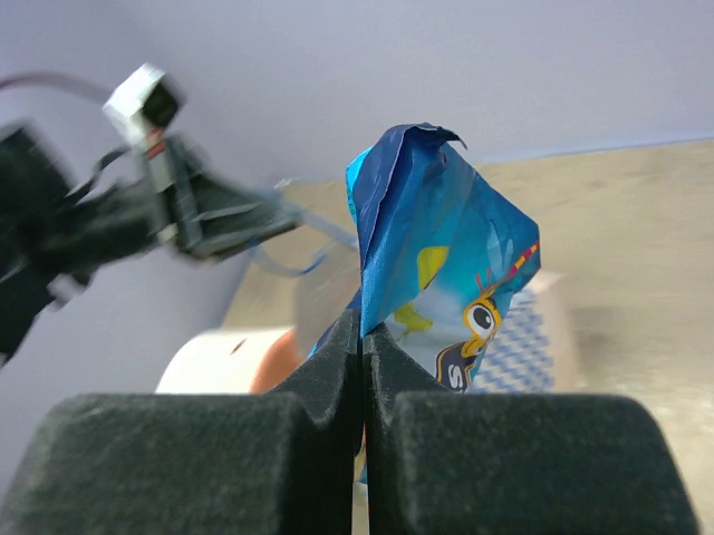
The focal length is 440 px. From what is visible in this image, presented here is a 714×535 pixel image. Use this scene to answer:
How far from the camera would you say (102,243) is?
33.7cm

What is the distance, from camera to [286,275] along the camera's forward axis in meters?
0.91

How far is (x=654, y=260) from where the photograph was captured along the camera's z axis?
1.938 feet

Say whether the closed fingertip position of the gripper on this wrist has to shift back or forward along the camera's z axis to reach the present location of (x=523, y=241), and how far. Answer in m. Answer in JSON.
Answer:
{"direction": "forward", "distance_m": 0.066}

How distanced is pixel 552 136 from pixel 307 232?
515 mm

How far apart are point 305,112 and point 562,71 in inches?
17.88

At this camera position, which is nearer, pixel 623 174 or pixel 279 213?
pixel 279 213

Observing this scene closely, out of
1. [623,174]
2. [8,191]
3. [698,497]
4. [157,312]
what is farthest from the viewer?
[157,312]

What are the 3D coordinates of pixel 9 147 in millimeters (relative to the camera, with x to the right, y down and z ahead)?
(-246, -87, 299)

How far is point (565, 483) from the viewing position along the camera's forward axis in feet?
0.10

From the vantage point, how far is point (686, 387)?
1.643 ft

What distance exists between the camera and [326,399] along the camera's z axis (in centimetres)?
7.6

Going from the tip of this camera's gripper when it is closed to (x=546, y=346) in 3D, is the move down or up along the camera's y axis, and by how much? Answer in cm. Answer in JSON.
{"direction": "down", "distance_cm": 6.5}

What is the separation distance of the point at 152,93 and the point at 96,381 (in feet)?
2.03

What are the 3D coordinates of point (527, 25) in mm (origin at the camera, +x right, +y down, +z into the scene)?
(224, -342, 596)

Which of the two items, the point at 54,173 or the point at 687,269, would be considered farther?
the point at 687,269

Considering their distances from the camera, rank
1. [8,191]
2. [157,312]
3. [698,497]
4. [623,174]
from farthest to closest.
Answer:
[157,312] > [623,174] > [698,497] > [8,191]

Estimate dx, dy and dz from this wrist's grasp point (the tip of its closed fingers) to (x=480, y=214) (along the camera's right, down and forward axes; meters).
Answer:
(0.051, -0.041, 0.039)

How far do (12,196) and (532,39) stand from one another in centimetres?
63.7

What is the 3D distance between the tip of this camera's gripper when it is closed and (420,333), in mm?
31

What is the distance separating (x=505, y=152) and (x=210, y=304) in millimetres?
695

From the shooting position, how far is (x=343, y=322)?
130 mm

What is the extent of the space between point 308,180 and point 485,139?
0.42m

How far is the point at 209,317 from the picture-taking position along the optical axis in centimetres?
97.7

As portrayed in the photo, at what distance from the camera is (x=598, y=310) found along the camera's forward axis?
59.0 cm

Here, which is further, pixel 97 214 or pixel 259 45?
pixel 259 45

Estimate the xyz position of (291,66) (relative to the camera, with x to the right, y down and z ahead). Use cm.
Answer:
(-12.7, -36.2, 76.0)
